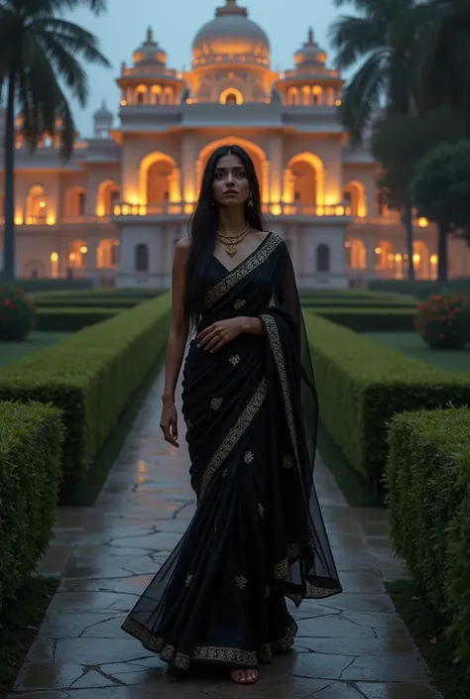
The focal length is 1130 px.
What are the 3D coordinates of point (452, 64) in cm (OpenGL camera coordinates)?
(568, 742, -2950)

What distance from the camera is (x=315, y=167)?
171 feet

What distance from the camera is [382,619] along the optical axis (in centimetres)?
467

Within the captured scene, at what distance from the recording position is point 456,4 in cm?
2967

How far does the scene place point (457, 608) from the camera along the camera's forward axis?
142 inches

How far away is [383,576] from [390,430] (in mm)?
703

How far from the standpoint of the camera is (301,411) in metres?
4.14

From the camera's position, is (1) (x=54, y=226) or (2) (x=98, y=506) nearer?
(2) (x=98, y=506)

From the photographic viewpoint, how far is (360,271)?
55.8 meters

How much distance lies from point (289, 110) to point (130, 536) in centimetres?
4722

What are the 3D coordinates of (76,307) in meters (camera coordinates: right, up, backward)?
(-3.59, 0.94, -25.64)

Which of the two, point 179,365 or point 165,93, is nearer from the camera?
point 179,365

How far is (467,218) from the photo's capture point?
30.0 meters

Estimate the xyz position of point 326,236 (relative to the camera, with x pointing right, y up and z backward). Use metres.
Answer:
(4.02, 4.96, -49.59)

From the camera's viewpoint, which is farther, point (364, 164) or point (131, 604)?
point (364, 164)

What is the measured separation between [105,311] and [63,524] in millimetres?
17446

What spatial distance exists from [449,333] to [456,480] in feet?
50.0

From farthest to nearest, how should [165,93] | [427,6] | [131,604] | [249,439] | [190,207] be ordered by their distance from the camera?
[165,93], [190,207], [427,6], [131,604], [249,439]

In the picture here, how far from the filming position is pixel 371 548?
5.95 m

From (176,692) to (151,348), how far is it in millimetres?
12764

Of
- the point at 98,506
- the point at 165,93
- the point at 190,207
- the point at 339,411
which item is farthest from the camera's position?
the point at 165,93

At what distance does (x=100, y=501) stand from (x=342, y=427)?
6.62ft

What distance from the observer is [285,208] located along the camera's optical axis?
4894 centimetres
